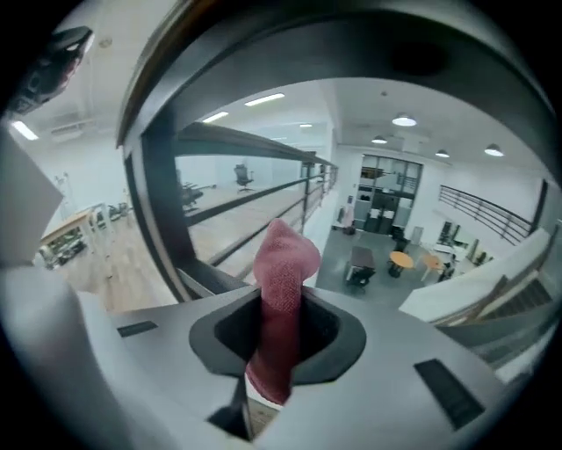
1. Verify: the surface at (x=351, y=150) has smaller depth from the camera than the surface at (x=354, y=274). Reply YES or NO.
NO.
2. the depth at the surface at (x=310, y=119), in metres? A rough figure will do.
3.9
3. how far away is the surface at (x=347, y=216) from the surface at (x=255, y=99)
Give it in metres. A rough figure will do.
7.3
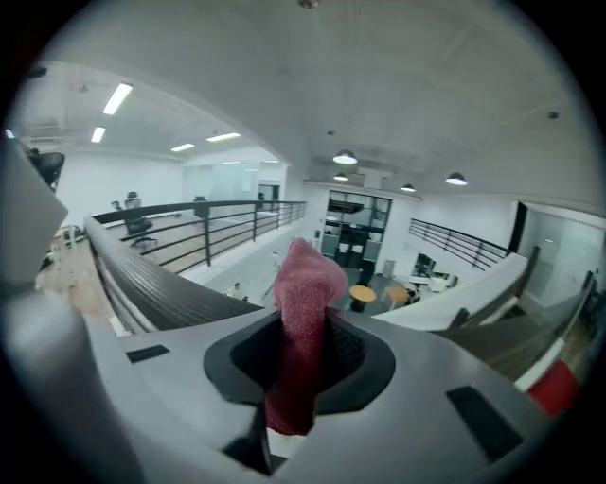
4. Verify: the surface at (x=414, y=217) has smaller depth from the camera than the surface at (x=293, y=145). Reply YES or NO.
NO.
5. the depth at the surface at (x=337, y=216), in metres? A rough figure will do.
8.3
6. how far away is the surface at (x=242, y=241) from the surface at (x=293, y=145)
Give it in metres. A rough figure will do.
3.3
